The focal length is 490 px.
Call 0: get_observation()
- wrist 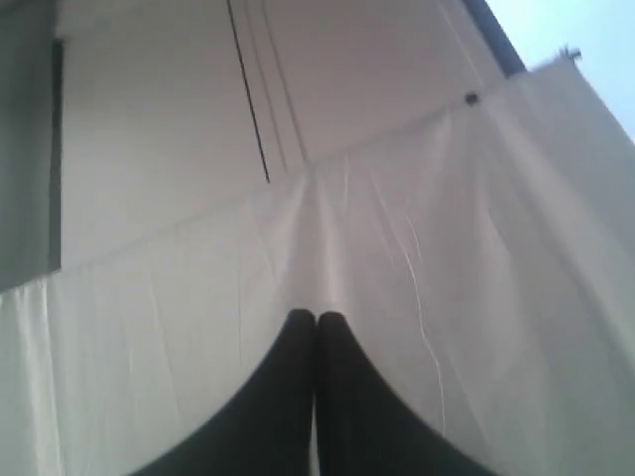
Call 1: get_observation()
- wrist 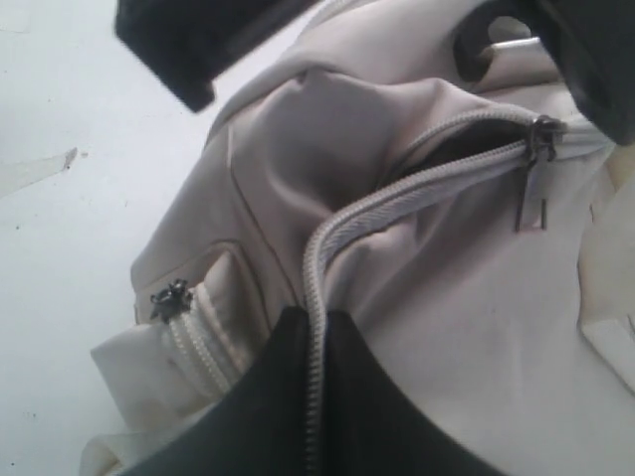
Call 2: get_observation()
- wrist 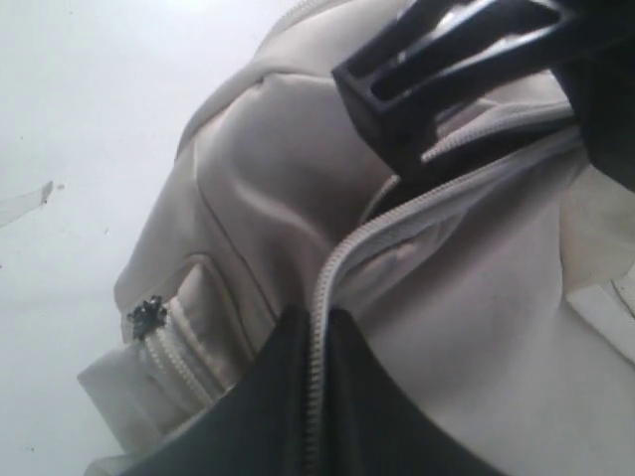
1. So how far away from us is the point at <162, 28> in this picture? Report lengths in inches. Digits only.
14.9
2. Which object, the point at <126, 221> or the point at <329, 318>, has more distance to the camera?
point at <126, 221>
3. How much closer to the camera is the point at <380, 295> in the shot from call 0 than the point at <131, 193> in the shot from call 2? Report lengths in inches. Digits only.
2.3
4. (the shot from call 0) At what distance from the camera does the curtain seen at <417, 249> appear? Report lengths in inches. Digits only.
10.8
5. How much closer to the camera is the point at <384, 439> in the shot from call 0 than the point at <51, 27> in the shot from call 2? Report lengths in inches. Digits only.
11.4
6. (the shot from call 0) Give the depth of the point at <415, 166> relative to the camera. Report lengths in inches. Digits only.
11.9
